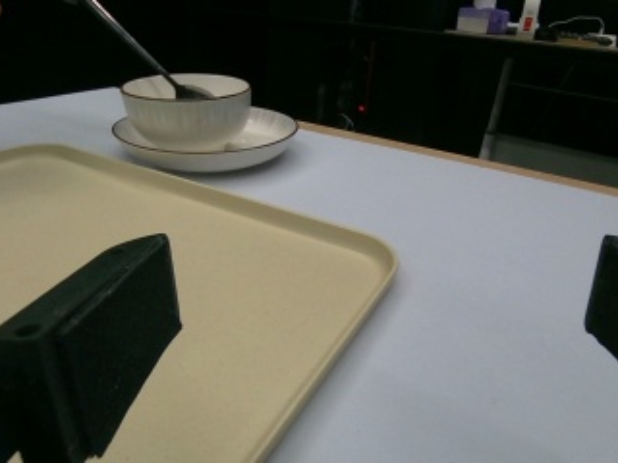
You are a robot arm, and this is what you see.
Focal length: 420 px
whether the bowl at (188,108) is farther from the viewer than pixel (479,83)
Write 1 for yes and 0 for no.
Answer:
0
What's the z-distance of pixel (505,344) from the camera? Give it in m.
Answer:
0.207 metres
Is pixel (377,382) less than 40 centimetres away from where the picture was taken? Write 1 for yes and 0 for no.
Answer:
1
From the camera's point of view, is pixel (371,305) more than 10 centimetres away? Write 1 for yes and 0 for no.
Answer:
1
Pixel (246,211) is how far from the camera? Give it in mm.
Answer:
312 millimetres
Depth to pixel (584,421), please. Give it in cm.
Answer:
16.8 centimetres
